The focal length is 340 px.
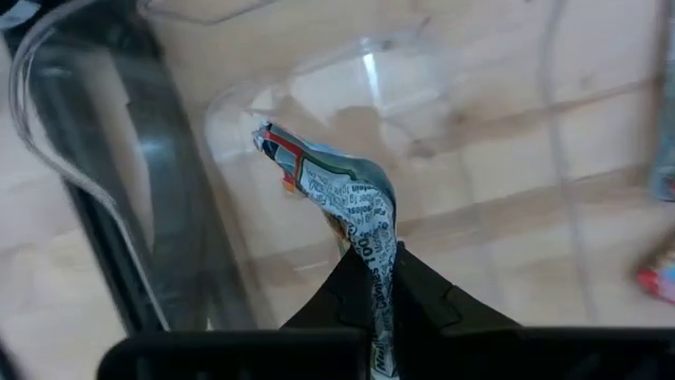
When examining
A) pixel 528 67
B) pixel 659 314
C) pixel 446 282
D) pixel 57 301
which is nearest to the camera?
pixel 446 282

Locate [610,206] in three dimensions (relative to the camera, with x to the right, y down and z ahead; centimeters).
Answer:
(17.2, 0.8, 21.5)

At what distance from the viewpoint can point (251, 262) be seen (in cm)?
24.4

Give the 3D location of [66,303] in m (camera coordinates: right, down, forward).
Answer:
(-0.207, 0.083, 0.256)

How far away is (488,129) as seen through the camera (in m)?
0.21

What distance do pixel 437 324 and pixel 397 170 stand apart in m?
0.17

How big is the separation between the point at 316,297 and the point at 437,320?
0.079 feet

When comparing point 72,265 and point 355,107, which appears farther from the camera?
point 72,265

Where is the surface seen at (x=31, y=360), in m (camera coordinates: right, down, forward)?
(-0.246, 0.132, 0.269)

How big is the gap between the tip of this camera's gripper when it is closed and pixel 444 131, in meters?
0.13

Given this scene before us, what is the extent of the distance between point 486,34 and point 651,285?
198 millimetres

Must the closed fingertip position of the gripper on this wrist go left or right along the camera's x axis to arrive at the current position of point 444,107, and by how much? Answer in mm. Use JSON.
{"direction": "right", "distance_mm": 54}

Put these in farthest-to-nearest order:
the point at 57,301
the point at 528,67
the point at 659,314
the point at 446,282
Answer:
1. the point at 57,301
2. the point at 659,314
3. the point at 528,67
4. the point at 446,282

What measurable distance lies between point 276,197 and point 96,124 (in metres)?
0.13

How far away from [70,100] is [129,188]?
64mm

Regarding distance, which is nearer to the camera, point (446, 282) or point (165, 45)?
point (446, 282)

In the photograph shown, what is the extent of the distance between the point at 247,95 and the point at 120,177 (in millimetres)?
103

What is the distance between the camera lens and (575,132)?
20.7 cm

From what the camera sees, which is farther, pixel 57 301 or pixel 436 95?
pixel 57 301

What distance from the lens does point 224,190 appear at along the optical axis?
0.763ft

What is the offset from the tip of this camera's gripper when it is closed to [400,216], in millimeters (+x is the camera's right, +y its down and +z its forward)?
(30, -3, 119)

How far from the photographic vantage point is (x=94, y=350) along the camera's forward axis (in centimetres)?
26.4

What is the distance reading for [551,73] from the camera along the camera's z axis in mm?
201

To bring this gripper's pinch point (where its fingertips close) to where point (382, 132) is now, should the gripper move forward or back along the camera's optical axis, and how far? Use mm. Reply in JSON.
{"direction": "forward", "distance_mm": 106}

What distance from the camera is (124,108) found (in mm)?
222

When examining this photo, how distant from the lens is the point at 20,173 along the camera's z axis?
0.24 metres

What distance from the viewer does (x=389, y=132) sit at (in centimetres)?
21.5
